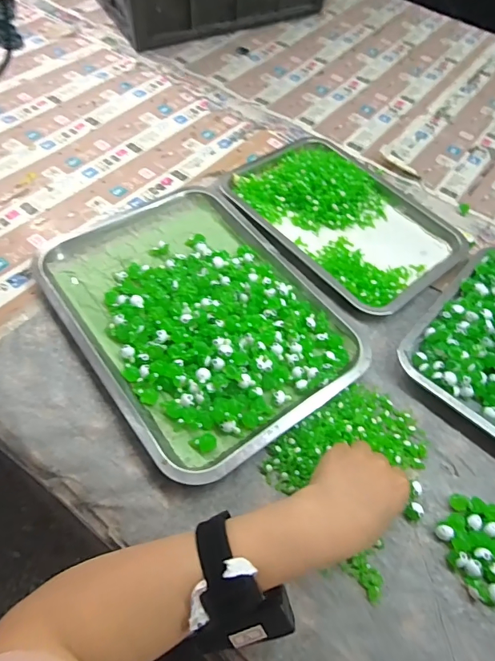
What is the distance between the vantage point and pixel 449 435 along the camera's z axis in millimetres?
462

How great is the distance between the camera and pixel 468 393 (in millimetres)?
474

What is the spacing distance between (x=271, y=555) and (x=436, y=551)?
0.186m

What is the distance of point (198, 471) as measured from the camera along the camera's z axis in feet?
1.358

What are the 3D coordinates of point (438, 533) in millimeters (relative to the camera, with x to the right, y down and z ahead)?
(171, 182, 402)

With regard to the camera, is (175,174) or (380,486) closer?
(380,486)

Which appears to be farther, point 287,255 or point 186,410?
point 287,255

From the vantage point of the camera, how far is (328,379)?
46.6cm

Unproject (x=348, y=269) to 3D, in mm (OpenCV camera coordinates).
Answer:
(125, -76, 556)

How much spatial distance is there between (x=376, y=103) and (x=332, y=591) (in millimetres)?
760

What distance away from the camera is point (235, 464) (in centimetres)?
40.9

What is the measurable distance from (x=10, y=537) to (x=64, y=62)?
0.997m

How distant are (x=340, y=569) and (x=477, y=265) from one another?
1.312 feet

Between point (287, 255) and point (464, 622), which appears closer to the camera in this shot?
point (464, 622)

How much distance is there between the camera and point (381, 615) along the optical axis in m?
0.368

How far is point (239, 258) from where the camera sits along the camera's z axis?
22.31 inches

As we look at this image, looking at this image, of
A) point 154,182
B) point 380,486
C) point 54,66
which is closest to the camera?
point 380,486

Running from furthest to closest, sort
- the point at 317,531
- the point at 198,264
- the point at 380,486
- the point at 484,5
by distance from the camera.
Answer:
the point at 484,5 → the point at 198,264 → the point at 380,486 → the point at 317,531

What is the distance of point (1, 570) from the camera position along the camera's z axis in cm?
98.5

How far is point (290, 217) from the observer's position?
24.30 inches

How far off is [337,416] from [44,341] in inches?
12.76

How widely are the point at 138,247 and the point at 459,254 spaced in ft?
1.372

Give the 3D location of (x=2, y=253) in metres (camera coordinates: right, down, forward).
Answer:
(-0.303, -0.096, 0.556)
